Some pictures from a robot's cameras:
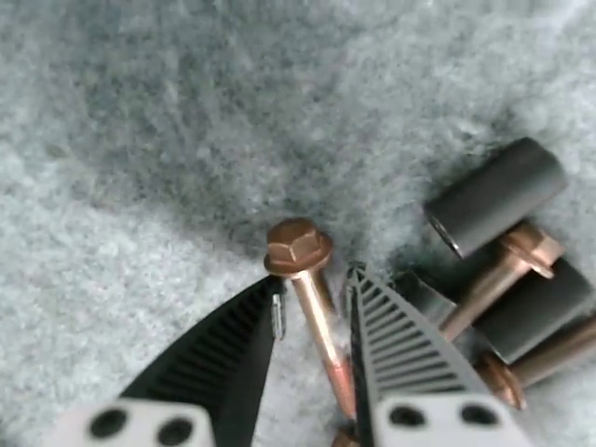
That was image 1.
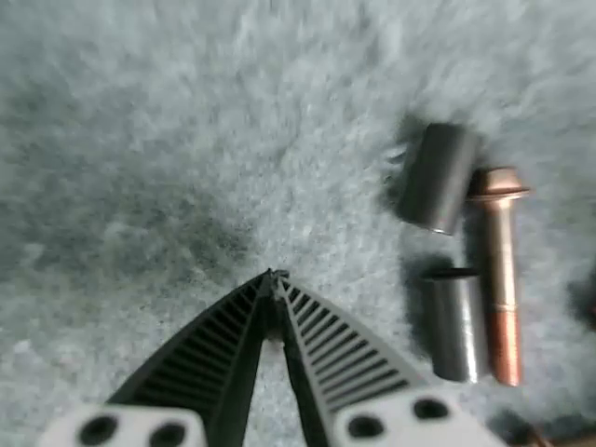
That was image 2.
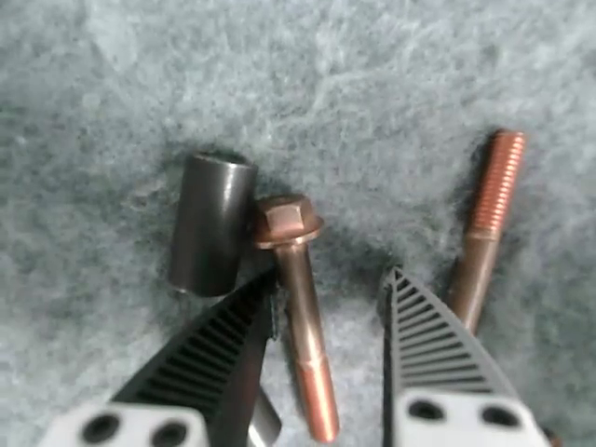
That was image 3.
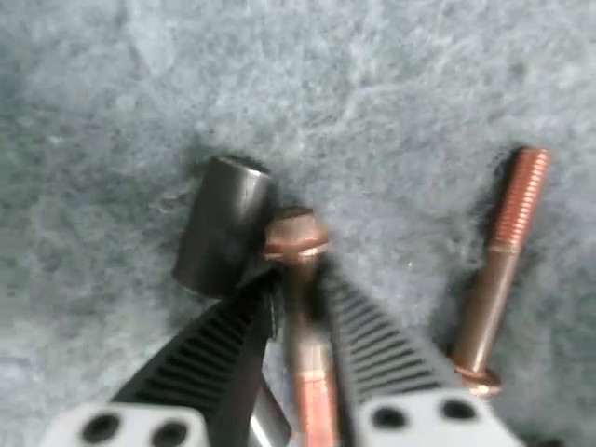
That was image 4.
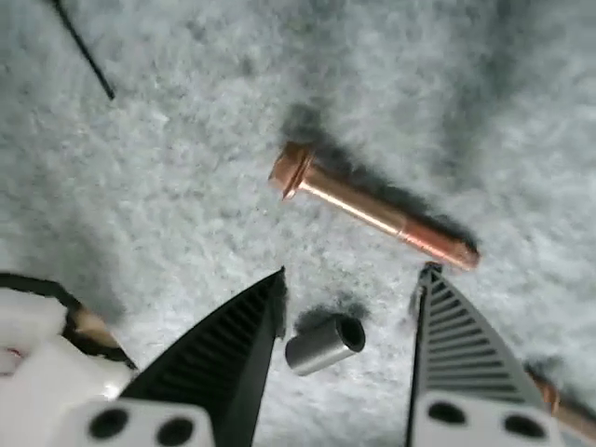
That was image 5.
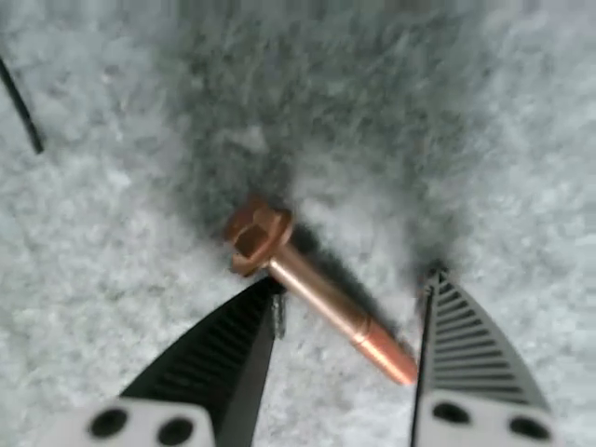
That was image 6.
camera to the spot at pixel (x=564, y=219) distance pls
It's about 11.5 centimetres away.
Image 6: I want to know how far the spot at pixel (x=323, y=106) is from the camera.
Roughly 10.0 centimetres from the viewpoint.
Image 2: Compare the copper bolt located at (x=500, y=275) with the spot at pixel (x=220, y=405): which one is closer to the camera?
The spot at pixel (x=220, y=405), I think.
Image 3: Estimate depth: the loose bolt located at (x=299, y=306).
Approximately 11.2 centimetres.
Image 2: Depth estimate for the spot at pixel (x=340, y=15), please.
Looks like 14.1 centimetres.
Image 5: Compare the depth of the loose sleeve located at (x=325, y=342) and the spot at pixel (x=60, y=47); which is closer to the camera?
It's the spot at pixel (x=60, y=47).
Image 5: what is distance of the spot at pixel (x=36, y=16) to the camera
The depth is 13.4 centimetres.
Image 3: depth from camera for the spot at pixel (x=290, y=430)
The camera is 12.6 centimetres from the spot at pixel (x=290, y=430).
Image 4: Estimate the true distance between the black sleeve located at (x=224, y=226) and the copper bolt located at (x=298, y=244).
Best guess: 1.9 centimetres.
